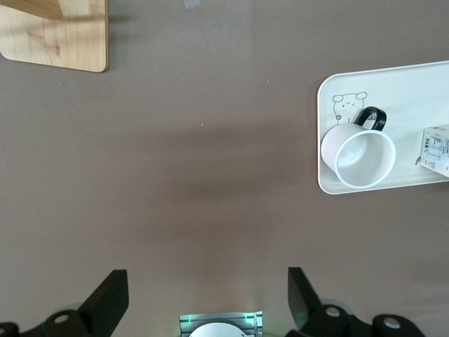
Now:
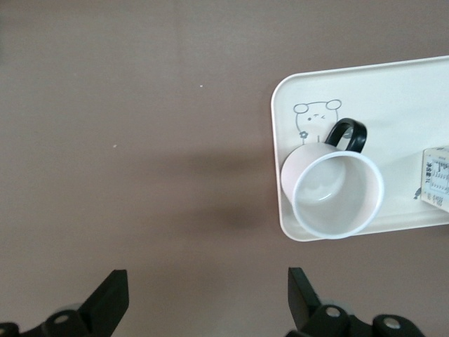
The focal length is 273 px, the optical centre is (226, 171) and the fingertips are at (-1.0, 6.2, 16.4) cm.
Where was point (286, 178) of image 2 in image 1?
[325, 149]
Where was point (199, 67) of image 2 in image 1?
[266, 68]
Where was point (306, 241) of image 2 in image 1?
[336, 194]
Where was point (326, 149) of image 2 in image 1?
[356, 128]
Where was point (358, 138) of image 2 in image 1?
[380, 121]
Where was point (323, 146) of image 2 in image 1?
[353, 126]
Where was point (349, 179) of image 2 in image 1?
[370, 149]
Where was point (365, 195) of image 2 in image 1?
[382, 161]
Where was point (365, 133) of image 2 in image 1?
[385, 117]
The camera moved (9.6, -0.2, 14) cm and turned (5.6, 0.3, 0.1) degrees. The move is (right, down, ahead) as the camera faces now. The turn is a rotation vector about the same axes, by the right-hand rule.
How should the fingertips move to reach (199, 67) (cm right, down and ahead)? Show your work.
In image 1: (266, 68)
Lens distortion: small
With the camera's turn undone = (266, 68) rotated by (-5.6, -0.3, -0.1) degrees = (263, 97)
Parallax in x = 263 − 199 = 64 px
Pixels from centre = 263 − 226 = 37 px
Depth = (focal length × move right − pixels from centre × move ahead) ÷ parallax = (273 × 9.6 − 37 × 14) ÷ 64 = (2620.8 − 518) ÷ 64 = 2102.8 ÷ 64 = 32.9 cm
Right of the camera = (x − centre x) × depth ÷ focal length = (199 − 226) × 32.9 ÷ 273 = -3.3 cm
Down from the camera = (y − centre y) × depth ÷ focal length = (67 − 171) × 32.9 ÷ 273 = -12.5 cm
From the fingertips = (right, down, depth) − fingertips = (-3.3, -12.5, 32.9) − (-1.0, 6.2, 16.4) = (-2.3, -18.7, 16.5) cm
Between the fingers? no
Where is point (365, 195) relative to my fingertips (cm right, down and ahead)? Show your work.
In image 1: (382, 161)
Lens distortion: small
With the camera's turn undone = (382, 161) rotated by (-5.6, -0.3, -0.1) degrees = (380, 187)
Parallax in x = 380 − 365 = 15 px
Pixels from centre = 380 − 226 = 154 px
Depth = (focal length × move right − pixels from centre × move ahead) ÷ parallax = (273 × 9.6 − 154 × 14) ÷ 15 = (2620.8 − 2156) ÷ 15 = 464.8 ÷ 15 = 31.0 cm
Right of the camera ≈ 16.0 cm
Down from the camera ≈ 2.7 cm
From the fingertips = (right, down, depth) − fingertips = (16.0, 2.7, 31.0) − (-1.0, 6.2, 16.4) = (17.0, -3.5, 14.6) cm
Between the fingers? no
